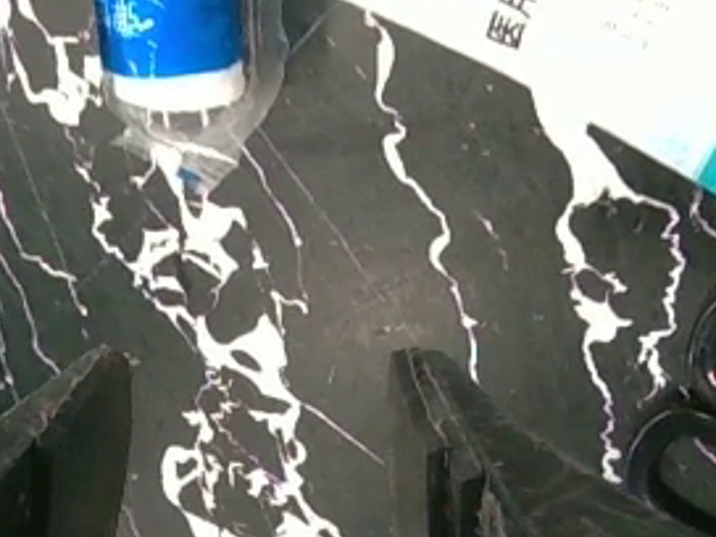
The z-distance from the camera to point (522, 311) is 8 inches.
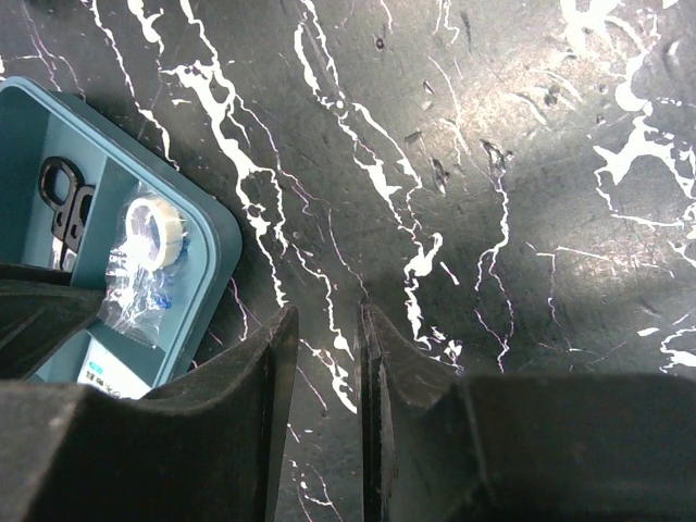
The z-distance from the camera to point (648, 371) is 6 inches.
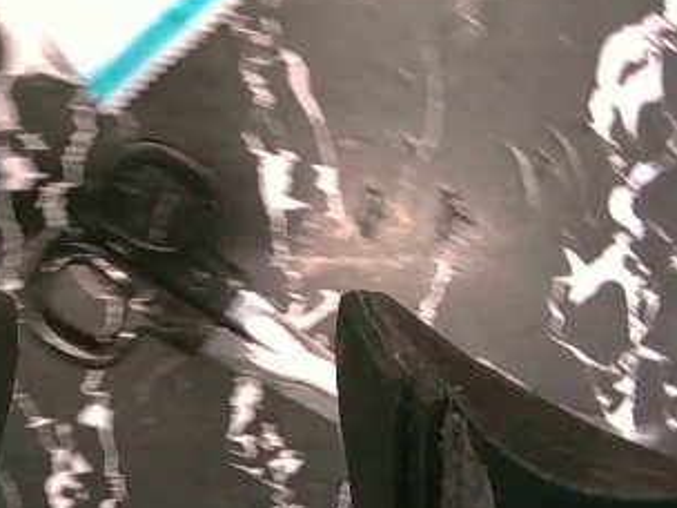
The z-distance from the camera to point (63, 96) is 8 inches.
